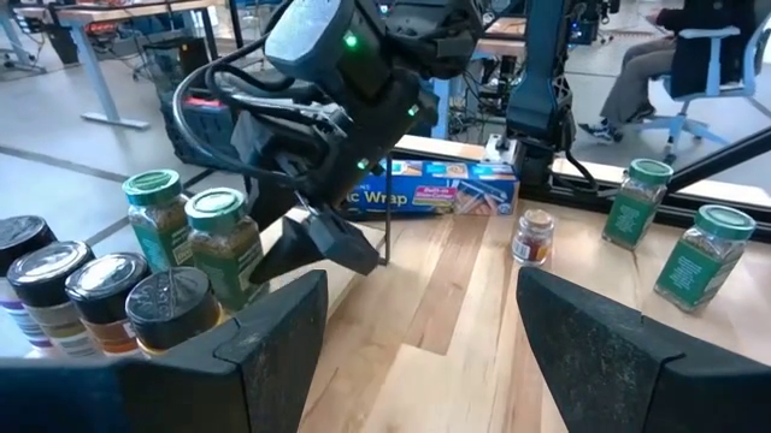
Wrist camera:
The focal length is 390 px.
### Reading the picture as a north-up map, is the small jar @ <648, 173> further north than the black lid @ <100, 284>?
Yes

### If I poke the right side of the green-lidded spice jar @ <707, 251>, as seen in the image, does it move closer to the black lid?
Yes

### If the small jar @ <648, 173> got shoved away from the black lid, would it move to the right from the camera's view?
Yes

### If the goal is to get the small jar @ <648, 173> nearer the photo's vertical midline, should I tap its right or left side?
Right

### With the gripper at the image centre, which of its sides is more likely to bump the green-lidded spice jar @ <707, 251>, left or right?
Right

### Moving your eyes downward from the top of the picture, which do you hit first: the green-lidded spice jar @ <707, 251> or the small jar @ <648, 173>?
The small jar

